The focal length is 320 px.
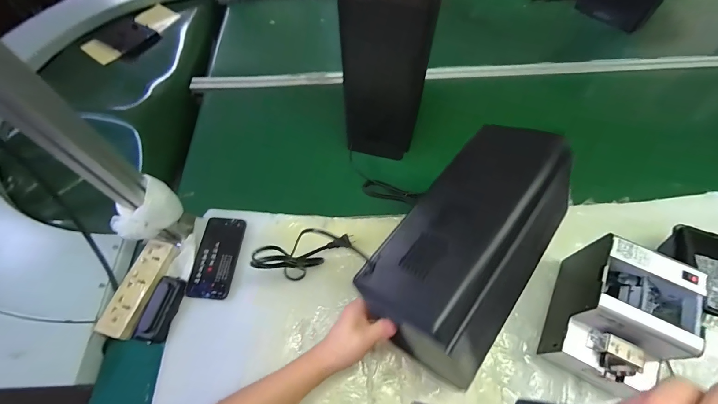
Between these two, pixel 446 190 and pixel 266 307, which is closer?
pixel 446 190

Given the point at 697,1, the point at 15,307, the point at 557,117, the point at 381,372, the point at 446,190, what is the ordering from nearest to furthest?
the point at 446,190 → the point at 381,372 → the point at 15,307 → the point at 557,117 → the point at 697,1

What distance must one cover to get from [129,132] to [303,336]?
1.938ft

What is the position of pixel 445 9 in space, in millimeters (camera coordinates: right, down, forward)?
(301, -671, 1124)

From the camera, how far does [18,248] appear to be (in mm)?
623

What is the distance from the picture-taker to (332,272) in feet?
1.931

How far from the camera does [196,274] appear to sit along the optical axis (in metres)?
0.593

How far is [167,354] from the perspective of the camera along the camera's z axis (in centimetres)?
53.0

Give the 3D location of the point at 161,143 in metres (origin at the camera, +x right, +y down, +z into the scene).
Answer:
(-0.478, -0.141, 0.783)

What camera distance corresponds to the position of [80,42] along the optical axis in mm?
989

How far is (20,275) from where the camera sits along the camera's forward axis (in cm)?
61.1

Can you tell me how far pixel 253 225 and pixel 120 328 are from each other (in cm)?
27.0

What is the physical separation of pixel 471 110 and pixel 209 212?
101.1 cm

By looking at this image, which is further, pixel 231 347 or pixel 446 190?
pixel 231 347

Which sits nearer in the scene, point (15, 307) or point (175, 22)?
point (15, 307)

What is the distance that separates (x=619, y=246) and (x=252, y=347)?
1.906ft

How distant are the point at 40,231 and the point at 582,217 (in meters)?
1.079

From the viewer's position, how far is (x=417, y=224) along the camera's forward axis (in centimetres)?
43.5

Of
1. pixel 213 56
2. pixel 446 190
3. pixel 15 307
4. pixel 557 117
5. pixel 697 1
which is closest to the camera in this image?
pixel 446 190

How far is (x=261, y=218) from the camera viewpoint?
25.58 inches

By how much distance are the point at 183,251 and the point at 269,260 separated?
0.258m

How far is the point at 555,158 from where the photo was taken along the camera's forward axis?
45.0 cm

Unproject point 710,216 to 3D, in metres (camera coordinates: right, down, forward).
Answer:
(0.706, 0.030, 0.644)
